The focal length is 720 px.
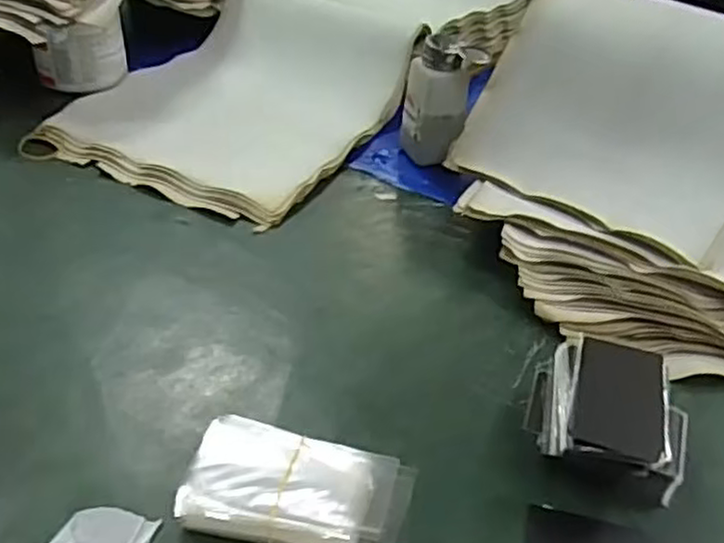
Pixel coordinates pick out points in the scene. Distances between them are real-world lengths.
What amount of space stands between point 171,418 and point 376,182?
344 millimetres

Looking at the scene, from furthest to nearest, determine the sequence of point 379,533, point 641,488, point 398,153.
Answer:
point 398,153
point 641,488
point 379,533

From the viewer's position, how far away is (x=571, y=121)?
63.7cm

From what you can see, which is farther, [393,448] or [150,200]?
[150,200]

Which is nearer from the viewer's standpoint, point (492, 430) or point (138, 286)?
point (492, 430)

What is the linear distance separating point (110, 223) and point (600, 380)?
43.2 cm

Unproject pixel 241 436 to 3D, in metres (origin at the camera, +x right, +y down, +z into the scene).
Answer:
(-0.072, 0.099, 0.434)

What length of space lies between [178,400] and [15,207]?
288 mm

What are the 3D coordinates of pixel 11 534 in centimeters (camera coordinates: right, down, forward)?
(-19.3, 14.5, 40.7)

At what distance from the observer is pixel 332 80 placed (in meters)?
0.852

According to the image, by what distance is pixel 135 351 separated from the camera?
511 mm

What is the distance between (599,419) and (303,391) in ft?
0.643

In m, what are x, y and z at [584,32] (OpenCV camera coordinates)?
(0.199, -0.214, 0.630)

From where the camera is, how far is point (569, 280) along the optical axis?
0.572 meters

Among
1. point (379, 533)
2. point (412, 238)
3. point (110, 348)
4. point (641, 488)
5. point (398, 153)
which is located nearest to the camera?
point (379, 533)

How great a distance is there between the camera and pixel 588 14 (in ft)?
2.064

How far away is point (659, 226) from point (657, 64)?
5.65 inches

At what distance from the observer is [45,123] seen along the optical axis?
74.5 centimetres

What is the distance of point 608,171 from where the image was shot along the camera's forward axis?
0.627m

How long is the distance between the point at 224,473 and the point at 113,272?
0.790 feet

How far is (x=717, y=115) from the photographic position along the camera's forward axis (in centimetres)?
60.4

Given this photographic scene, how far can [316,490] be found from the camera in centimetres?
40.6

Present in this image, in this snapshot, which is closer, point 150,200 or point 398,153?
point 150,200
